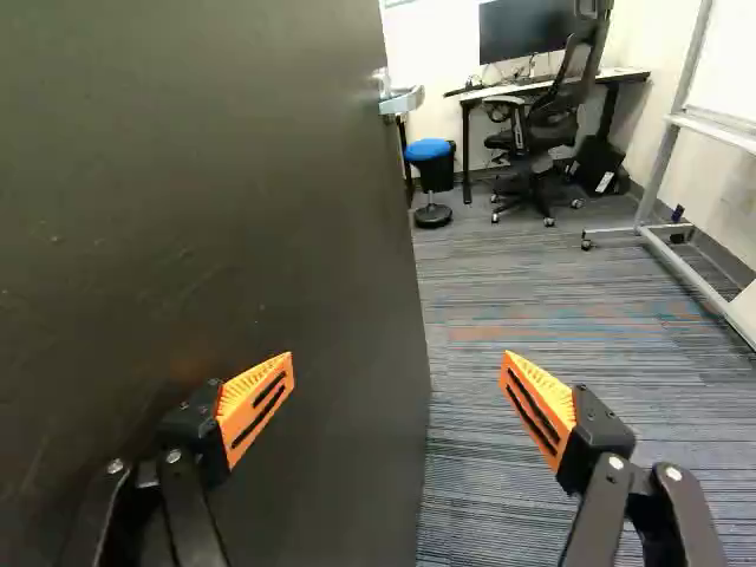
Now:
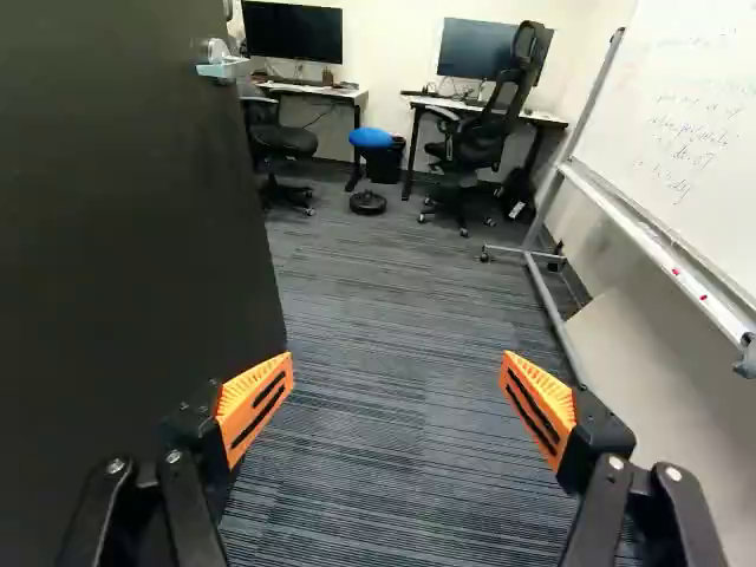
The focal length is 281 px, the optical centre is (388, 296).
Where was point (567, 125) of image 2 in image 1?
[649, 74]
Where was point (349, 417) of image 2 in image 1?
[501, 466]
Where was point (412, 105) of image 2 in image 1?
[462, 103]
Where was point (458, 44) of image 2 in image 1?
[500, 25]
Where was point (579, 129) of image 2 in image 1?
[690, 67]
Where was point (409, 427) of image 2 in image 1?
hidden
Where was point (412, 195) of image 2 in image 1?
[475, 196]
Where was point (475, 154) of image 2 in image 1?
[547, 133]
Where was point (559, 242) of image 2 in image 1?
[676, 207]
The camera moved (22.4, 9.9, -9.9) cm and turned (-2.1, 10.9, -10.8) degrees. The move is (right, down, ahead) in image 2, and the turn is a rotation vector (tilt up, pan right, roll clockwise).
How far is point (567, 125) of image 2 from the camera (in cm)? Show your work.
In image 1: (649, 74)
Lens distortion: too large to triangulate
Depth by eye ≈ 213.9 cm
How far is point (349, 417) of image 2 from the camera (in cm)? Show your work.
In image 1: (501, 466)
Lens distortion: small
Without the rotation = (501, 466) rotated by (2.1, -10.9, 10.8) degrees = (411, 457)
Shift in x = 411 - 349 = 62 px
Pixels from centre = 411 - 388 = 23 px
Depth = (focal length * move right - pixels from centre * move ahead) / shift = (281 * 22.4 - 23 * (-9.9)) / 62 = (6294.4 - (-227.7)) / 62 = 6522.1 / 62 = 105.2 cm
